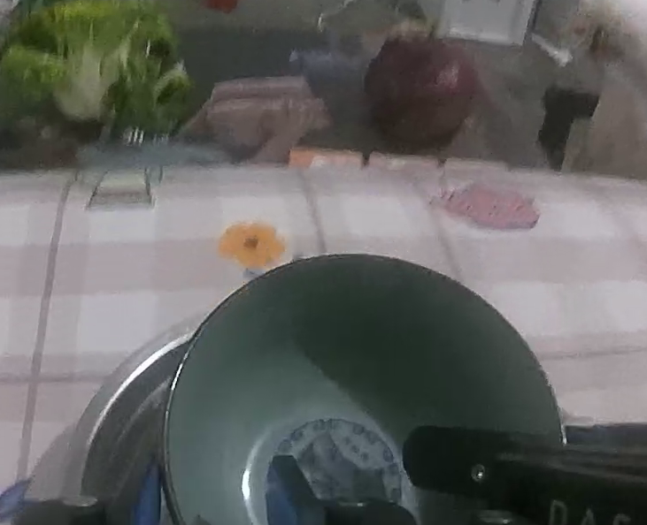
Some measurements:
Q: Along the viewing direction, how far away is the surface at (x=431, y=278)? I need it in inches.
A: ~8.1in
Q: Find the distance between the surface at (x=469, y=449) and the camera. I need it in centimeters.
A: ~16.5cm
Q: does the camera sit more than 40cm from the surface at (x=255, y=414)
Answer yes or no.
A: No
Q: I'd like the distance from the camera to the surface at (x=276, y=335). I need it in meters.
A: ~0.206m
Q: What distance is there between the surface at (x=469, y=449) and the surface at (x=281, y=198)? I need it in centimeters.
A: ~26.2cm
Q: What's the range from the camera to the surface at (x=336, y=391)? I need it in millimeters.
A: ~215mm
